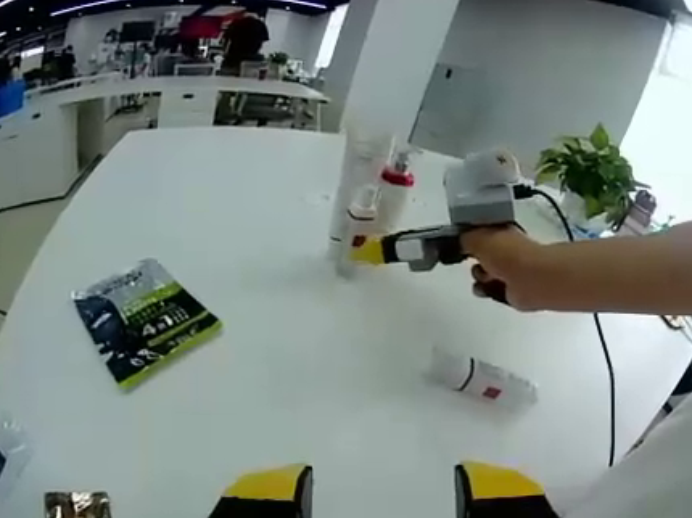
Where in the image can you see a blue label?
[0,459]

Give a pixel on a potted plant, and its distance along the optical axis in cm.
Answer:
(593, 172), 82.3 cm

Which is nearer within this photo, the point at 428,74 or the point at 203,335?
the point at 203,335

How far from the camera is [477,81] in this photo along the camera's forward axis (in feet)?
9.542

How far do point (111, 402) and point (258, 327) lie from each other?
16.0 cm

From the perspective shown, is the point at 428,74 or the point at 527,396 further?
the point at 428,74

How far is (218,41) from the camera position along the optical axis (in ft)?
12.105

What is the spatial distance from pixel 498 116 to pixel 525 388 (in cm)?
313.7

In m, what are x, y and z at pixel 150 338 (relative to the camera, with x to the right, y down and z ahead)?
(-0.184, 0.066, 0.273)

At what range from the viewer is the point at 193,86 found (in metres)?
1.980

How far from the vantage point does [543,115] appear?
2.354 m

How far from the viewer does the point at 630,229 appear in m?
0.711

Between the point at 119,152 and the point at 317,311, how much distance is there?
717 millimetres

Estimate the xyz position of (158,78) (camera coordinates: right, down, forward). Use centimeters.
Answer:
(-175.9, -174.6, 249.3)

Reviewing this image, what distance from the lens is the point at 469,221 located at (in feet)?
0.995

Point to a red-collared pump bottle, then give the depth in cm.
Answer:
(398, 190), 40.8 cm

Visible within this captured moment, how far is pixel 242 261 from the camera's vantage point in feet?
1.332

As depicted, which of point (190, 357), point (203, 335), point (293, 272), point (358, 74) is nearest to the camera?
point (190, 357)

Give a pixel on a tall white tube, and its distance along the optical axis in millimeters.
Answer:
[354,180], 392 millimeters

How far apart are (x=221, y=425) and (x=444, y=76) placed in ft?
12.841

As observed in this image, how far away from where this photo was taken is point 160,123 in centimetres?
192.1

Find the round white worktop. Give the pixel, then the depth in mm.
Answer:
(251, 370), 276 mm

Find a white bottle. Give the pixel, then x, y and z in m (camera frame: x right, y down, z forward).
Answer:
[480,378], at (0.129, 0.113, 0.293)
